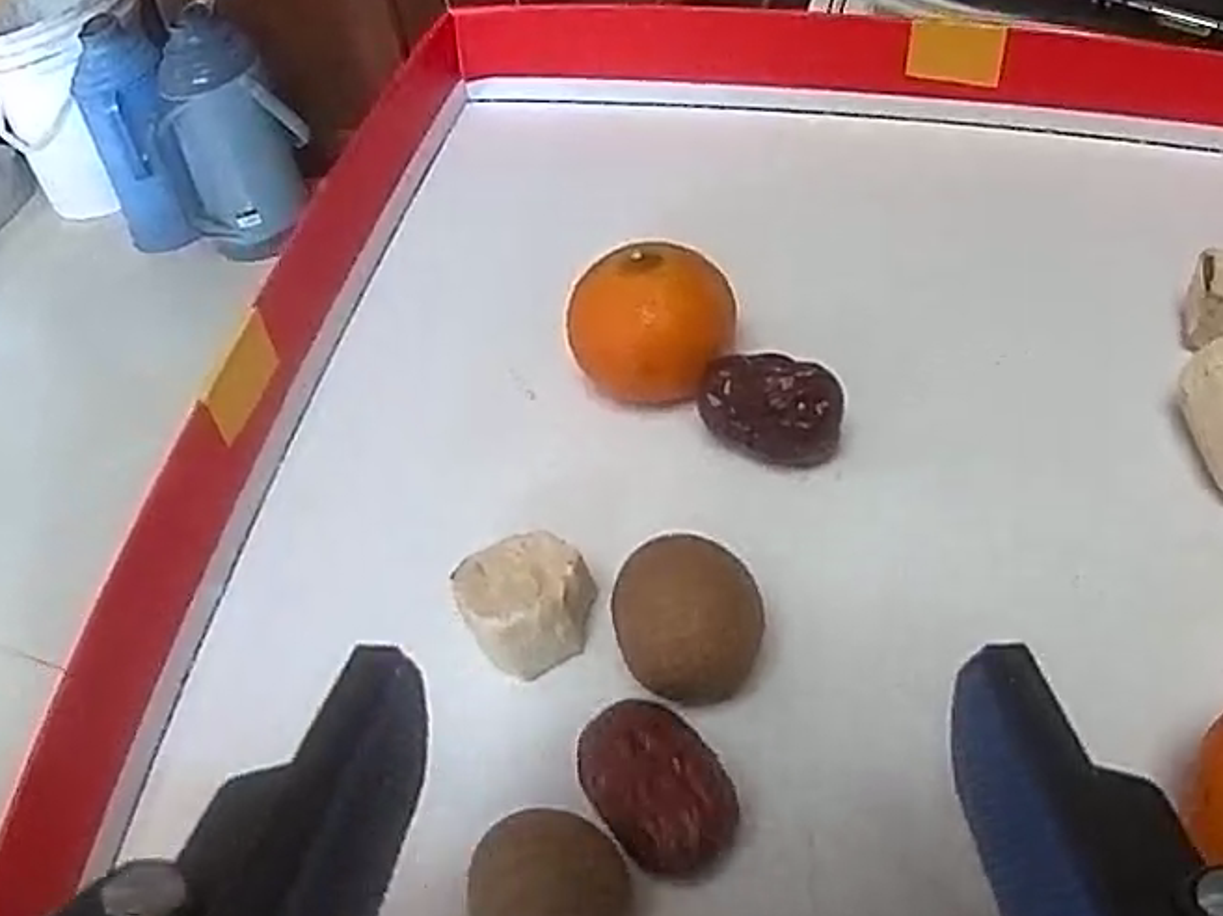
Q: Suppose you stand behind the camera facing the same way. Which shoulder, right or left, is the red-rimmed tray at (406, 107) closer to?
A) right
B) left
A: B
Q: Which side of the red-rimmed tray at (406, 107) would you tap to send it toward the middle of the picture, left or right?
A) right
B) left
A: B
